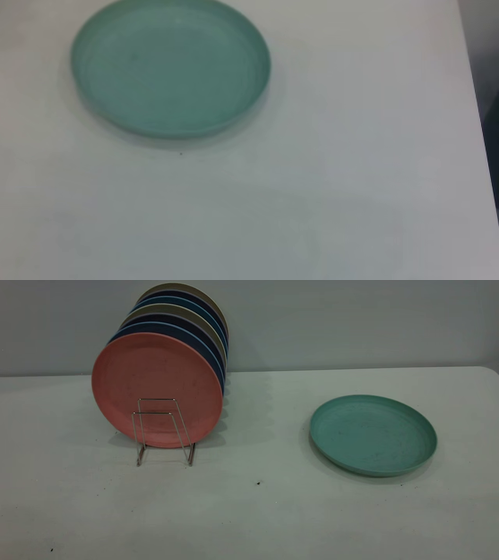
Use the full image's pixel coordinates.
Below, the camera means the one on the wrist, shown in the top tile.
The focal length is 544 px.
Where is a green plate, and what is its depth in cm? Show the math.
Location: (171, 64)
Endpoints: (72, 66), (269, 66)
Size in pixels = 269 - 72 = 197 px
Physical size ≈ 20.3 cm
Depth = focal length · physical size / size in pixels = 544 · 20.3 / 197 = 56.1 cm
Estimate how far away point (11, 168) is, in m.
0.504
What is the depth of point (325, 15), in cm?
64.4
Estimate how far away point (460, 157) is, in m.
0.548
